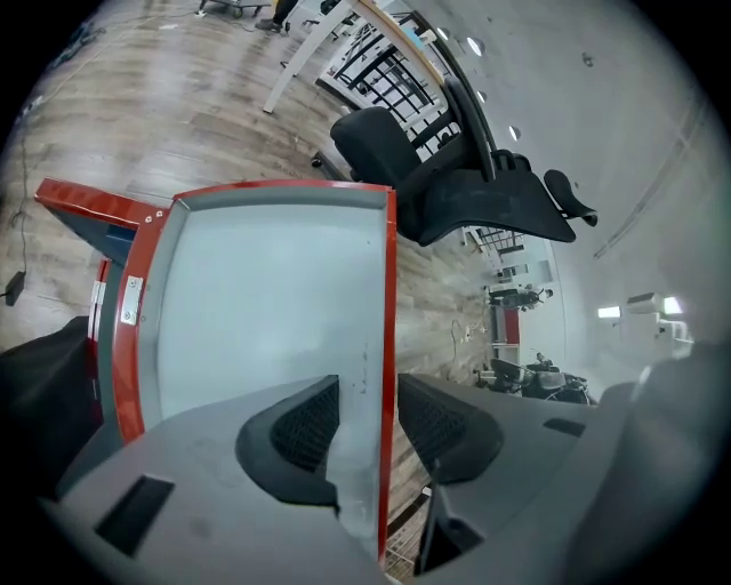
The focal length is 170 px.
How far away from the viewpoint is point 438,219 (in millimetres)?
609

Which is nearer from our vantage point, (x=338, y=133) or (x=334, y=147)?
(x=338, y=133)

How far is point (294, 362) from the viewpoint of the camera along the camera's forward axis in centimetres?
8.2

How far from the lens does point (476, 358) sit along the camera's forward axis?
2.66 m

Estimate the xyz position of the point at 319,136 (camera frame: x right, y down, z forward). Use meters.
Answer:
(-0.323, -1.001, 0.869)

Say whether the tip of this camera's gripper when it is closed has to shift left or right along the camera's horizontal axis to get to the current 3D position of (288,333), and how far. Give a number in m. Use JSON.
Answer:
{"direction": "left", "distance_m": 0.051}

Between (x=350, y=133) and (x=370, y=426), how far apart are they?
57.5 centimetres

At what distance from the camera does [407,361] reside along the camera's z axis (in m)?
1.18

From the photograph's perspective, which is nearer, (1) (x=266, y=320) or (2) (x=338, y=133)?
(1) (x=266, y=320)

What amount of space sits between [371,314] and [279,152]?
1.03 m

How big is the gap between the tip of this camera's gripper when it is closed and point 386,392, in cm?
3.2

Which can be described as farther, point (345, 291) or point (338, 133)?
point (338, 133)

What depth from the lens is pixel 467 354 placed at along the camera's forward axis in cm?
228.6

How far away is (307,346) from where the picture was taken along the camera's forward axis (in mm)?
85

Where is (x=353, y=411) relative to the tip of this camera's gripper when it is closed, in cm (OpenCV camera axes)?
(-1.6, 0.9, -3.0)

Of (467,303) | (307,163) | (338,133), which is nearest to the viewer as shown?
(338,133)

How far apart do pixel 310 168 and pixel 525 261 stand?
629.2 centimetres

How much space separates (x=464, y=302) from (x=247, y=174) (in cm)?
275.6

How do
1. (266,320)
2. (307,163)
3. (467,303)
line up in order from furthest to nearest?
(467,303) → (307,163) → (266,320)

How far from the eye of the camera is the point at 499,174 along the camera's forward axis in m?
0.62

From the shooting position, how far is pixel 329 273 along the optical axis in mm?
94

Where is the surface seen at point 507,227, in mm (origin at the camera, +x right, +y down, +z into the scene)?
(472, -220, 481)

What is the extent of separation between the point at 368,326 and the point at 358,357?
0.02 m

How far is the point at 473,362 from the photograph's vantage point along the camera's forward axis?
2.46 meters

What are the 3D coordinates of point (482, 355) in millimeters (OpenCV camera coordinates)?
(2255, 1280, 2995)

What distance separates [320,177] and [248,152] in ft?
1.30

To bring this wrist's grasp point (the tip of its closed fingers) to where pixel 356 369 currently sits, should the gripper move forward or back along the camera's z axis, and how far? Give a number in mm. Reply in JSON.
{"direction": "back", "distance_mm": 25}
